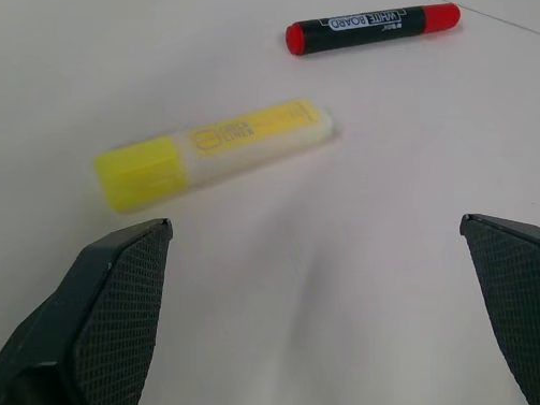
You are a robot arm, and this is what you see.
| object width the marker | 1.8 cm |
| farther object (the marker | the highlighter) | The marker |
